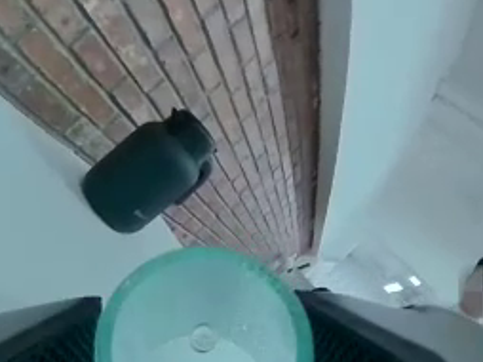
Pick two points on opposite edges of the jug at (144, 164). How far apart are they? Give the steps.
Real size: about 13.1 cm
Endpoints: (124, 140), (177, 202)
Size in pixels = sqrt((177 - 124)^2 + (202 - 140)^2) = 82 px
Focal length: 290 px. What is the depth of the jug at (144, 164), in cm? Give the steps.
Depth = focal length * real size / size in pixels = 290 * 13.1 / 82 = 46.3 cm
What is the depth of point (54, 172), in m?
0.395
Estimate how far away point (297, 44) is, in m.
0.758
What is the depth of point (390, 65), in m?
0.930
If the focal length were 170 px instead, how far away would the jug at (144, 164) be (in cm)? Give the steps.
Depth = focal length * real size / size in pixels = 170 * 13.1 / 82 = 27.2 cm
